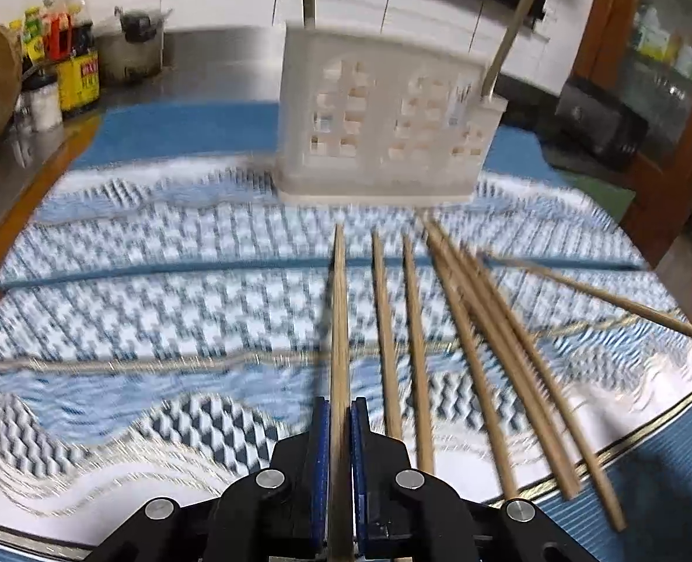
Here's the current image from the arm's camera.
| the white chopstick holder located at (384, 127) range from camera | 25.4 centimeters |
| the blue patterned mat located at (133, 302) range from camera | 18.4 centimeters |
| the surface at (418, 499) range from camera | 6.7 centimeters |
